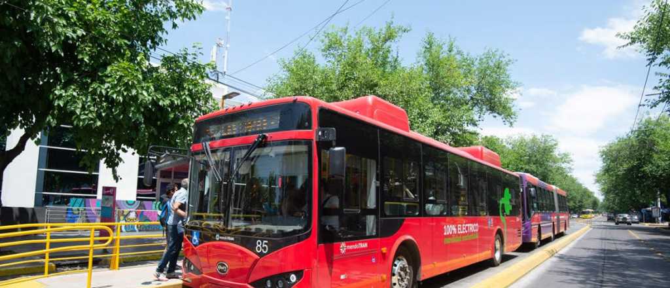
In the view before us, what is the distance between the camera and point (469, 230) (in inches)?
398

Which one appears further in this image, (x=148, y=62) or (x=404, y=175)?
(x=148, y=62)

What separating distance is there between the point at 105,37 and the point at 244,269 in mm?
6931

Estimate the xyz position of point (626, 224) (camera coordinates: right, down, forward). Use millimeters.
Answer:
(42500, 11782, 63406)

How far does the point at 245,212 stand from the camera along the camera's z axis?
5.34 metres

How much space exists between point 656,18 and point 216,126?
23868 mm

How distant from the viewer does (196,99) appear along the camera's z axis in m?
10.9

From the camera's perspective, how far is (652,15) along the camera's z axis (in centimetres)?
2178

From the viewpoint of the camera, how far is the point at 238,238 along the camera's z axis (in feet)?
17.5

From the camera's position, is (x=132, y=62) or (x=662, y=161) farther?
(x=662, y=161)

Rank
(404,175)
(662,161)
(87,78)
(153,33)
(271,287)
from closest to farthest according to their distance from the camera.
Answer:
(271,287), (404,175), (87,78), (153,33), (662,161)

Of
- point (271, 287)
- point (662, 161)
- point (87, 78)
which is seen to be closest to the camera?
point (271, 287)

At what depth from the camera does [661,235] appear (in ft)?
102

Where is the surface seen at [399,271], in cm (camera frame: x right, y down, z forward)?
(104, 206, 702)

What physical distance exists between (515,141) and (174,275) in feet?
207

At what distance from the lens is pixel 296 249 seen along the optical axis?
16.4ft

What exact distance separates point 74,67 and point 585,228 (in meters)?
42.8

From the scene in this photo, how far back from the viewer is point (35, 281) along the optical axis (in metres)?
7.38

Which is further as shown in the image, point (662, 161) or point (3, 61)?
point (662, 161)

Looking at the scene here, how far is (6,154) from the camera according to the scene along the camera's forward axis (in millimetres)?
10367

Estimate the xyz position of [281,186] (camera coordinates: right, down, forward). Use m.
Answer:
(-0.64, 0.51, 5.19)

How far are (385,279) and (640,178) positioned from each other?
51.6 meters

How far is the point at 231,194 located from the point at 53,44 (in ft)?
18.5
